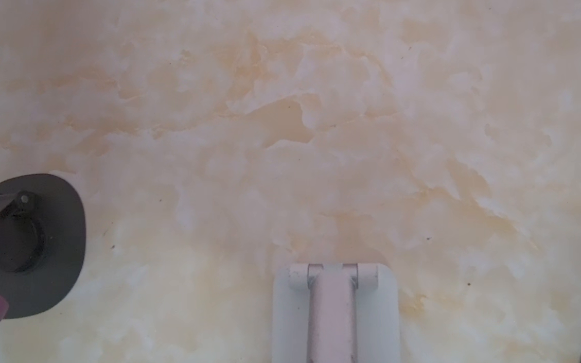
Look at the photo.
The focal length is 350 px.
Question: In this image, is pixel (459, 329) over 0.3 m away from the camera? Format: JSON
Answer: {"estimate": false}

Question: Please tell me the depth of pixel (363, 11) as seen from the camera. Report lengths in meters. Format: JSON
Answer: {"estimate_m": 0.226}

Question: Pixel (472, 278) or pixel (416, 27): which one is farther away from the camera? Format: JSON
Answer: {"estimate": "pixel (416, 27)"}

